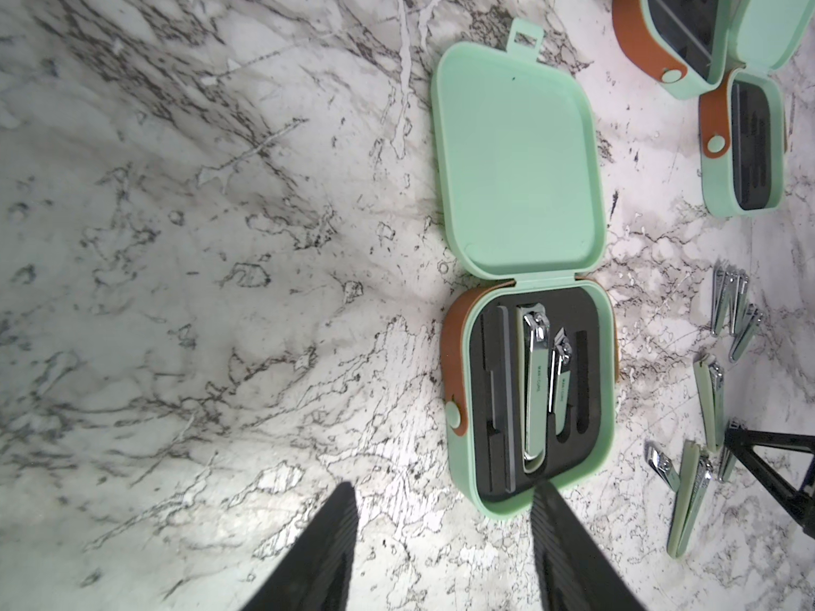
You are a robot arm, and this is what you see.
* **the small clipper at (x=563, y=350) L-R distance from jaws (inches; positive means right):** 2.7
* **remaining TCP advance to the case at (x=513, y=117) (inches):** 5.8
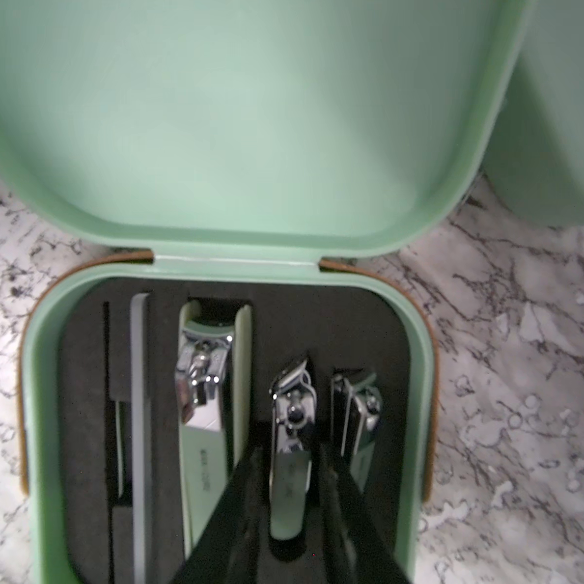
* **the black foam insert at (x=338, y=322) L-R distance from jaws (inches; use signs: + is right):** 0.5
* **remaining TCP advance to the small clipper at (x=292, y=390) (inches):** 0.3
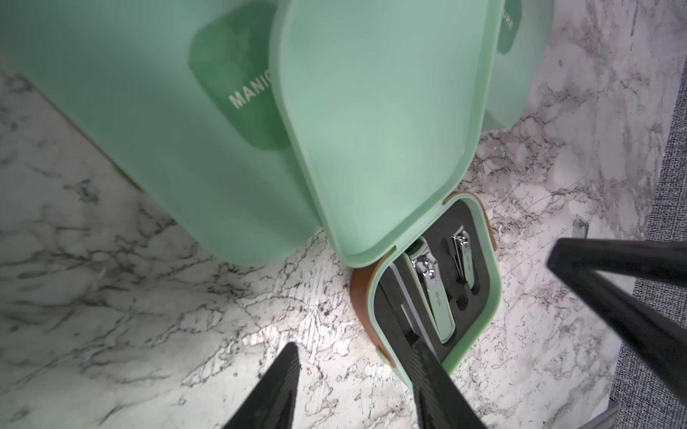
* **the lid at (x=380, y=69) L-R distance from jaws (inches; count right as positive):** 0.4
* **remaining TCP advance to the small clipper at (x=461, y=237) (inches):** 3.1
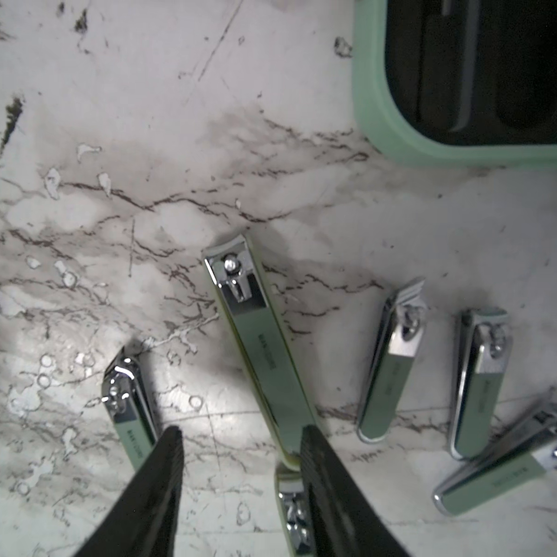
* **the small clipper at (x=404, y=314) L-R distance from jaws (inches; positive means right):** 2.1
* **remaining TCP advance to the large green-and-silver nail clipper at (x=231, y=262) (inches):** 1.3
